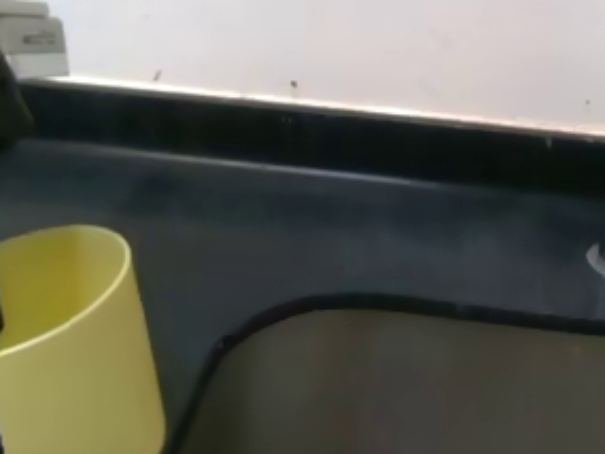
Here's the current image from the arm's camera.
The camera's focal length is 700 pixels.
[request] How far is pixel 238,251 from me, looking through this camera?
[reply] Depth: 16.5 in.
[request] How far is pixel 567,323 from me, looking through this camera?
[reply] Depth: 14.6 in.
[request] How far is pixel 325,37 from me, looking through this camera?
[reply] Depth: 19.4 in.
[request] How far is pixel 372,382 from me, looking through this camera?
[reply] Depth: 15.7 in.
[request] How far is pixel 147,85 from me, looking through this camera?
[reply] Depth: 20.9 in.
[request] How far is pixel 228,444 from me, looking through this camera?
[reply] Depth: 14.0 in.
